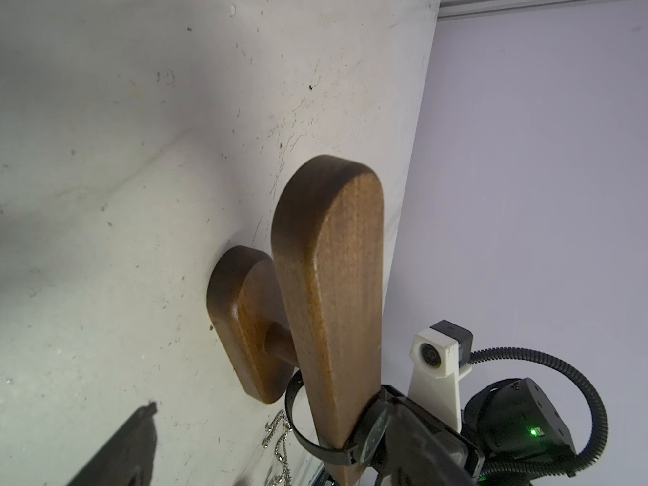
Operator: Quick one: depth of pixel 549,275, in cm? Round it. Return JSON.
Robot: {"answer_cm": 65}
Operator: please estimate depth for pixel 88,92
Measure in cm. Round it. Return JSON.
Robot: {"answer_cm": 10}
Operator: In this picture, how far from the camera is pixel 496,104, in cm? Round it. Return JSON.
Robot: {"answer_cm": 66}
